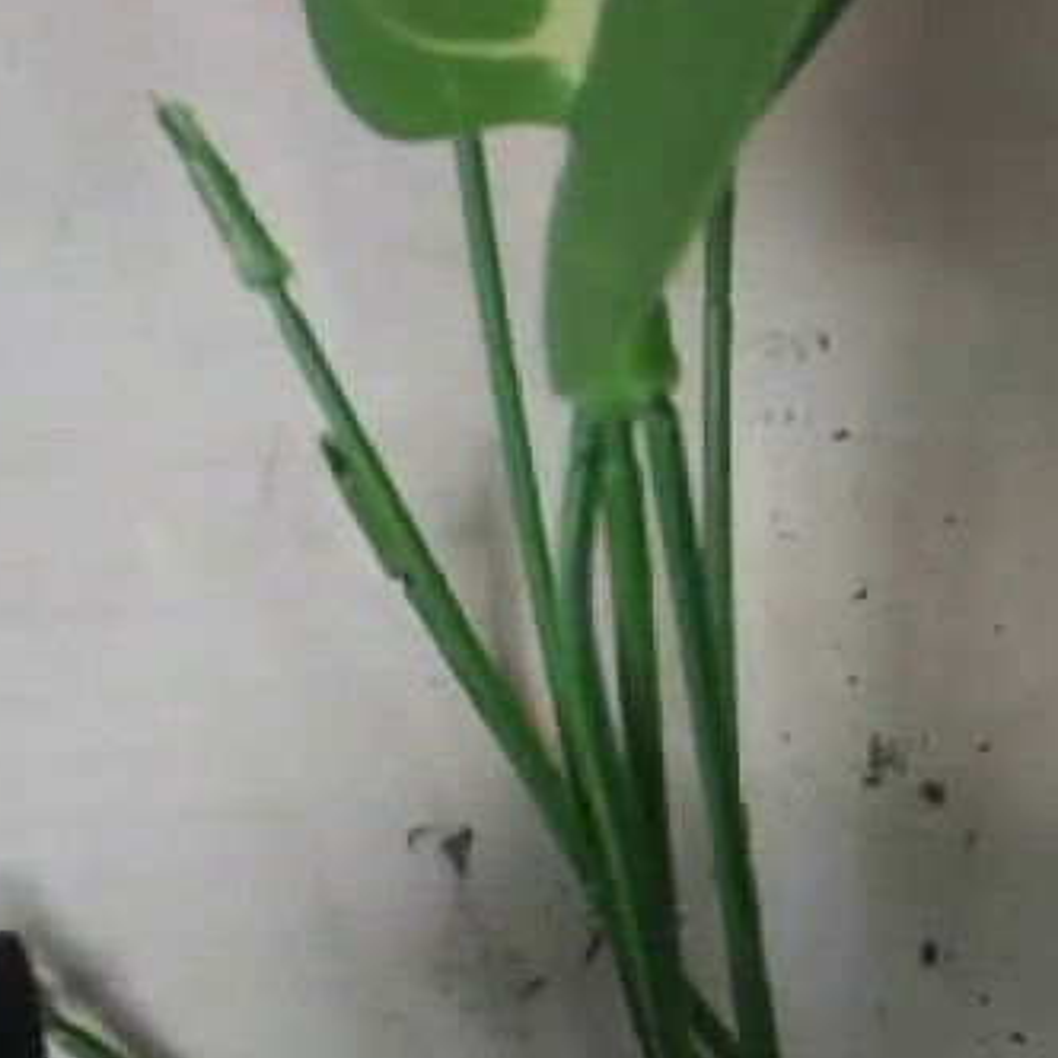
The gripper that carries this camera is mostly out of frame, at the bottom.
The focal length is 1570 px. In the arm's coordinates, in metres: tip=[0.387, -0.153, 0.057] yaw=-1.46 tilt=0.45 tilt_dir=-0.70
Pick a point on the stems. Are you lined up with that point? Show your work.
Stems: at (648, 737)
Where the gripper would land: (490, 879)
Error right in the image ≈ 0.016 m
Error up in the image ≈ 0.016 m
Image right, in the arm's axes = (cos(yaw), sin(yaw)) = (cos(-1.46), sin(-1.46)) = (0.111, -0.994)
Image up, in the arm's axes = (-sin(yaw), cos(yaw)) = (0.994, 0.111)
Move = error right × image right + error up × image up = 0.016 × (0.111, -0.994) + 0.016 × (0.994, 0.111) = (0.018, -0.014) m
New position = tip + move = (0.387, -0.153) + (0.018, -0.014) = (0.405, -0.167) m
Distance to move = √(0.018² + (-0.014)²) = 0.023 m
Lined up (within 0.02 m)? 0.023 ≥ 0.02, so no
